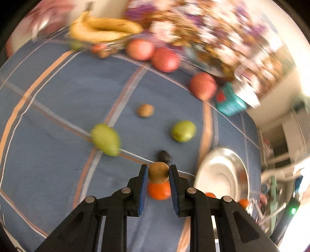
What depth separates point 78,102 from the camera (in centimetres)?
17.8

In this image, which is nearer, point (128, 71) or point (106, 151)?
point (106, 151)

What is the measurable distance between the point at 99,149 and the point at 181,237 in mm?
224

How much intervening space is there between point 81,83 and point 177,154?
244mm

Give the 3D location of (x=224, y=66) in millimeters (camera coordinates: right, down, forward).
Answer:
(212, -218, 284)

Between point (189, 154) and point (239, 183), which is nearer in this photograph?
point (189, 154)

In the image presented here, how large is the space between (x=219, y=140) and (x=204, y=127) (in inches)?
2.28

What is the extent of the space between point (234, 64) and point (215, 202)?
39.2cm

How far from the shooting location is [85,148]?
162 mm

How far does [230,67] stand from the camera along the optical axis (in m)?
0.28

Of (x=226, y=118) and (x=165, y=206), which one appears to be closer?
(x=165, y=206)

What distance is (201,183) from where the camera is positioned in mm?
221

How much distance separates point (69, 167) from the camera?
142 mm

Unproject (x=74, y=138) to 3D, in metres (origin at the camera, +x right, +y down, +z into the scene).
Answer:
(-0.132, 0.003, 0.159)

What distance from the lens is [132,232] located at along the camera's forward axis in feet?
0.47

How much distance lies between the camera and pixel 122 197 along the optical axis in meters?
0.07

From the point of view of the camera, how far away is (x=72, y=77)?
185mm

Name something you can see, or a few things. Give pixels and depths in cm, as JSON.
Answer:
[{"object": "small brown fruit", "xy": [158, 172], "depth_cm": 11.5}]
